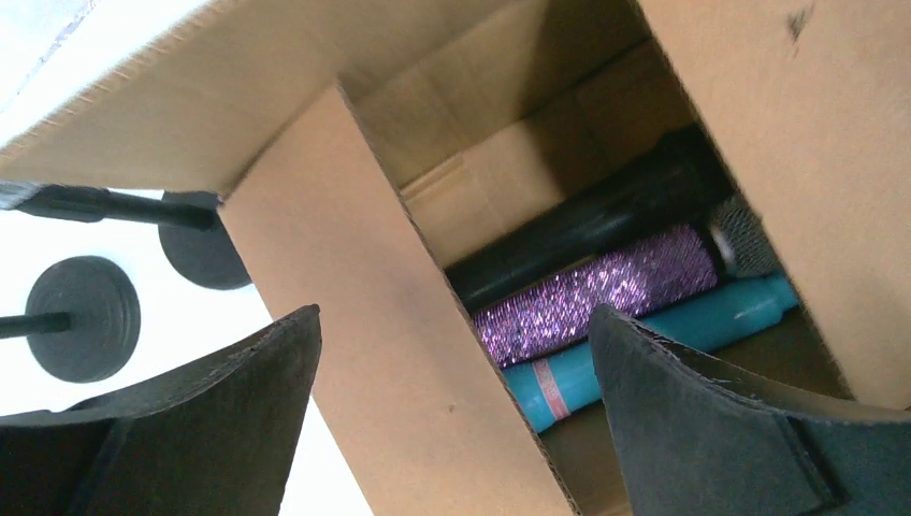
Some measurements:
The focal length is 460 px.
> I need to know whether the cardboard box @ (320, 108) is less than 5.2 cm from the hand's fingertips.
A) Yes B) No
B
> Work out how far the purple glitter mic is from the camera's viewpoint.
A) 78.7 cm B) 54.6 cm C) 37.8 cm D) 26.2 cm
D
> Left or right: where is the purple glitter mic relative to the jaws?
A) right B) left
A
